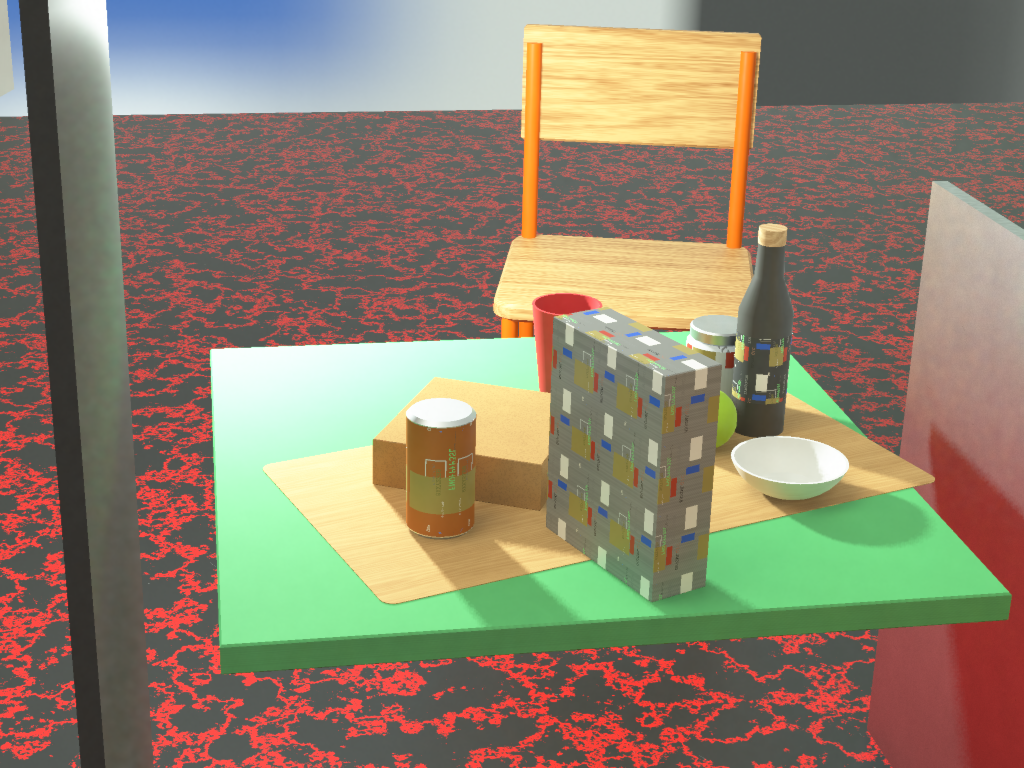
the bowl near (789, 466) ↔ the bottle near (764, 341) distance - 0.14 m
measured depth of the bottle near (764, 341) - 1.82 m
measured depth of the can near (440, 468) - 1.58 m
